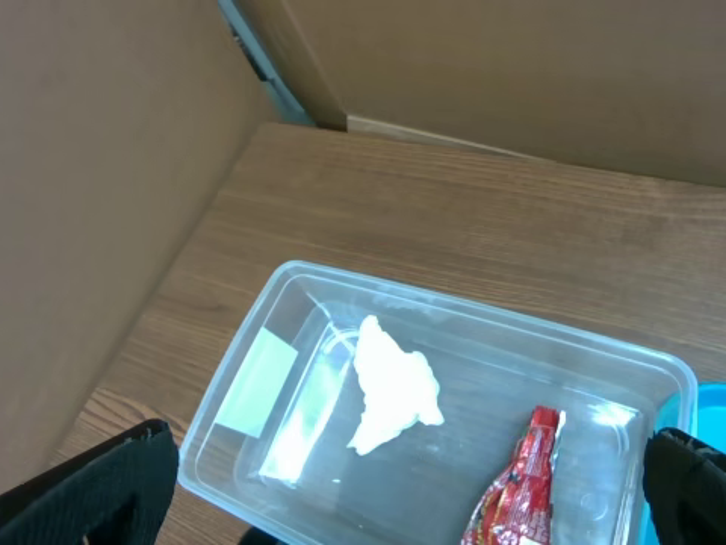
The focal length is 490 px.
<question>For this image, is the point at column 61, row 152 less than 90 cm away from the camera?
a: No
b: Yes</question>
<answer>b</answer>
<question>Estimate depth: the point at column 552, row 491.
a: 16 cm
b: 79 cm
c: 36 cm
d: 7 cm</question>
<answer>c</answer>
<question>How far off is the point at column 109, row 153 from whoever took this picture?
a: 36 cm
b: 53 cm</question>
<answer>b</answer>
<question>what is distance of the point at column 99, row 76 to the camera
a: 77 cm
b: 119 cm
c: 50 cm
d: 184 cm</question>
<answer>c</answer>
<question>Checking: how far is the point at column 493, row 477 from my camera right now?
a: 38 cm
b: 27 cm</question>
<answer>a</answer>
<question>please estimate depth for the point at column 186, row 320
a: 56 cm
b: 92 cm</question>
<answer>a</answer>
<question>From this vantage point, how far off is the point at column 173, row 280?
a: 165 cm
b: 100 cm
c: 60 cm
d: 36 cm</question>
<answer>c</answer>
